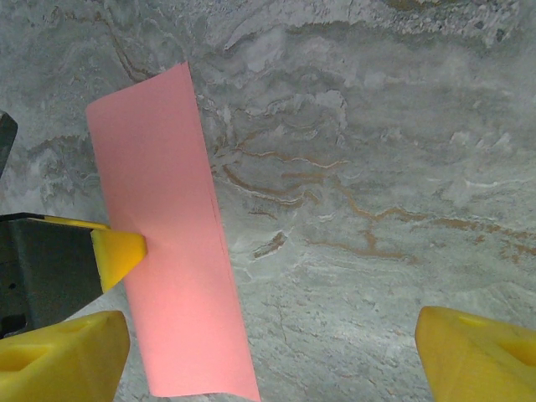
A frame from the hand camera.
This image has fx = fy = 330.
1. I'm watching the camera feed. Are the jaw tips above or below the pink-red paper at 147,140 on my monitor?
Below.
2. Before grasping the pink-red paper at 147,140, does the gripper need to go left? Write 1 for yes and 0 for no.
1
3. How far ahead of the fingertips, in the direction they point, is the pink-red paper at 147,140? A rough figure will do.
14 cm.
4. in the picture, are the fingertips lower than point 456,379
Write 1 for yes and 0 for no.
0.
